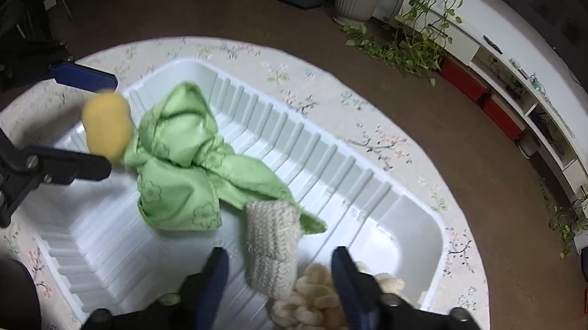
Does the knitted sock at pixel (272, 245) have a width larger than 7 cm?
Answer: no
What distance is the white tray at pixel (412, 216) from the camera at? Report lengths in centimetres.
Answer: Close to 15.6 cm.
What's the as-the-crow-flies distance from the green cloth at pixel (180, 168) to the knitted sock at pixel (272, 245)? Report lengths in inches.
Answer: About 2.6 in, straight-line.
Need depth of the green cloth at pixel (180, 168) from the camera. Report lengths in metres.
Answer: That's 0.130 m.
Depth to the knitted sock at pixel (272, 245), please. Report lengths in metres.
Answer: 0.124 m.
